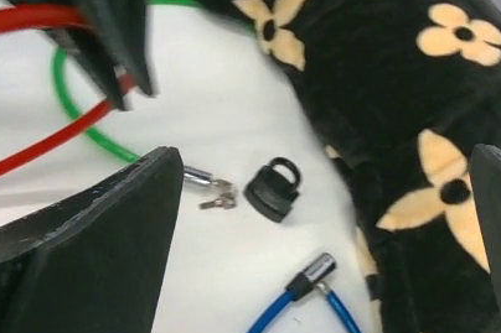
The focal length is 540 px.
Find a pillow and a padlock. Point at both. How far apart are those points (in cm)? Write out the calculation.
Pillow: pixel (421, 81), depth ≈ 60.2 cm
Padlock: pixel (270, 192), depth ≈ 58.4 cm
Difference across the image ≈ 20.6 cm
Depth difference = 60.2 − 58.4 = 1.8 cm
Total distance = √(difference across the image² + depth difference²) = √(20.6² + 1.8²) = 20.7 cm
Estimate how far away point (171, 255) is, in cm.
54.1
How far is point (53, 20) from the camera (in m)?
0.282
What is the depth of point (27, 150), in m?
0.505
